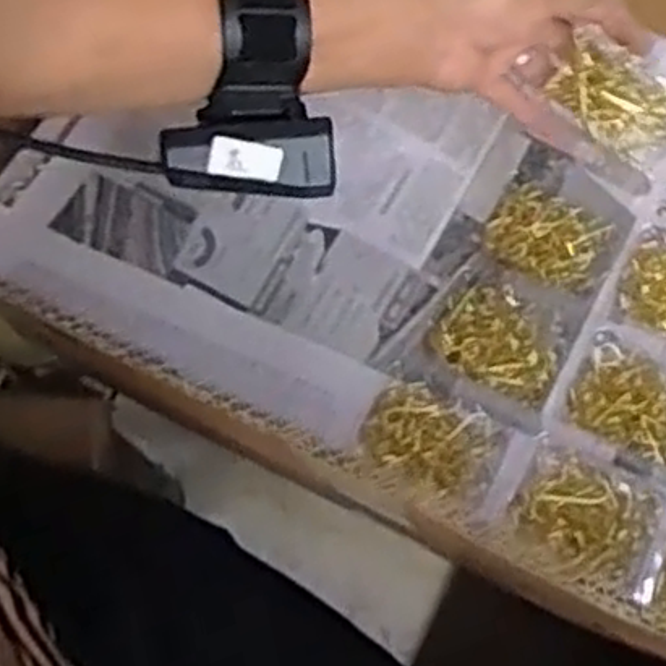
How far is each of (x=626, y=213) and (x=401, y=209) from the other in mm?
134

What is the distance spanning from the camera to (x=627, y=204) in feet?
2.044

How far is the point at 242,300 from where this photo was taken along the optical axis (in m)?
0.618

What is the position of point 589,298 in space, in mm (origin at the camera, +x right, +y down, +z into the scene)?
(146, -18, 606)

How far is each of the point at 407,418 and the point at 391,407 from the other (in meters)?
0.011

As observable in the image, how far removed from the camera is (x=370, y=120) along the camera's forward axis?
634mm

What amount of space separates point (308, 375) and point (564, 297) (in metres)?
0.149

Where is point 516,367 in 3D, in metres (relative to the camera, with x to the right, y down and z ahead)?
(0.101, 0.019, 0.597)

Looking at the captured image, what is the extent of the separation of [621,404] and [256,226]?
22.6cm

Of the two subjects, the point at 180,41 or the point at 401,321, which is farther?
the point at 401,321

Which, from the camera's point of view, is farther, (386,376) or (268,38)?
(386,376)

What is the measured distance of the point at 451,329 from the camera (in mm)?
603

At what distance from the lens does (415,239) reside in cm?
62.8

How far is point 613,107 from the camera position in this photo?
1.708 ft

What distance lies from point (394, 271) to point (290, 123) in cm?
18.7

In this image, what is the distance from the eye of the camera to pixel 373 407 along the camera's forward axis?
0.596 metres

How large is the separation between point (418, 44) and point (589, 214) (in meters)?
0.199

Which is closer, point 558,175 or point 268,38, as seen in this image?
point 268,38

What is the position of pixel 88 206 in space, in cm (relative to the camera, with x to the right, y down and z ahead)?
(-13.5, -7.3, 63.8)

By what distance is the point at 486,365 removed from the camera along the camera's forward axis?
1.962ft

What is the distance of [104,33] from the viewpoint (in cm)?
40.7
